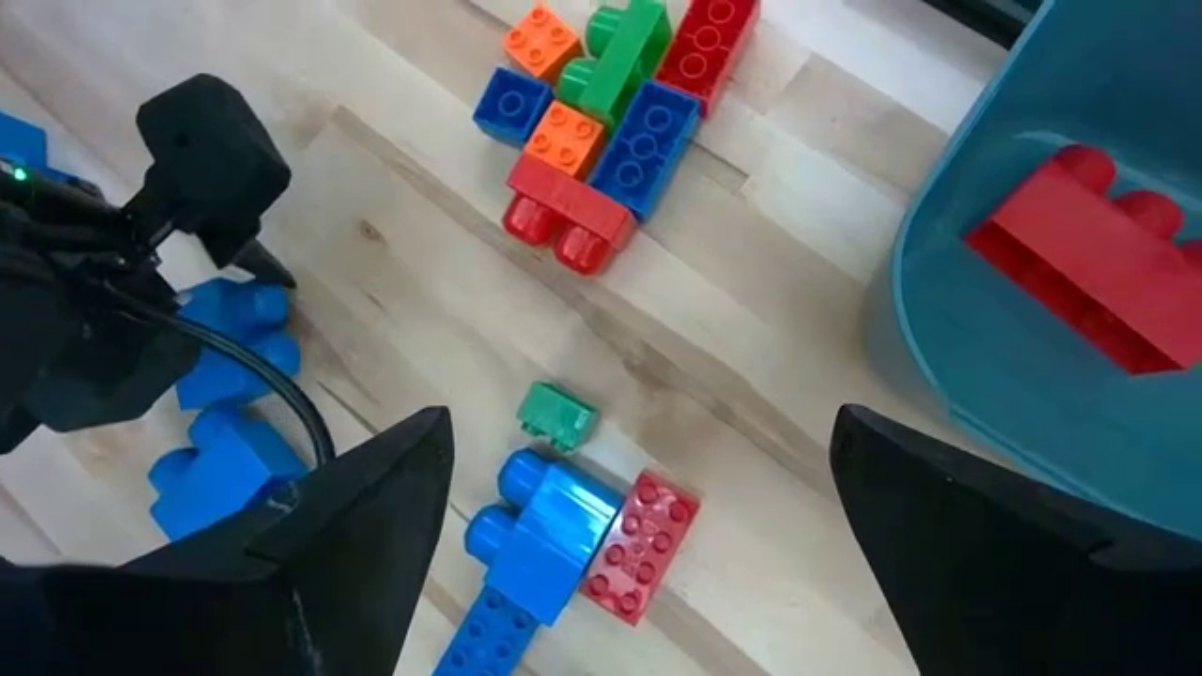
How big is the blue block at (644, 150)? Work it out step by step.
Real size ≈ 6.2 cm
Opposite edges: (618, 200), (676, 91)
Size in the image = √((676 - 618)² + (200 - 91)²) = 123 px
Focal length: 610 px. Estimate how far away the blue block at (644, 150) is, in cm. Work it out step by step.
Distance = focal length × real size / size in the image = 610 × 6.2 / 123 = 30.7 cm
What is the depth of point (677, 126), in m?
0.309
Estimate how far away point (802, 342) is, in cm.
30.3
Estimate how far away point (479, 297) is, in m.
0.333
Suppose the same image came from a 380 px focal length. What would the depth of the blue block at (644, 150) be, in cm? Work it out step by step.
Distance = focal length × real size / size in the image = 380 × 6.2 / 123 = 19.2 cm
